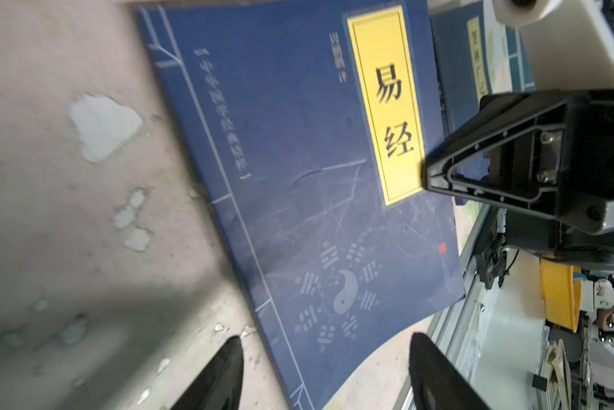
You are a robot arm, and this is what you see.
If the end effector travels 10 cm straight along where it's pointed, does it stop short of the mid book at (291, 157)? no
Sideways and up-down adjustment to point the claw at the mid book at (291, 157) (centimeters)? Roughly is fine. 1 to the left, then 5 up
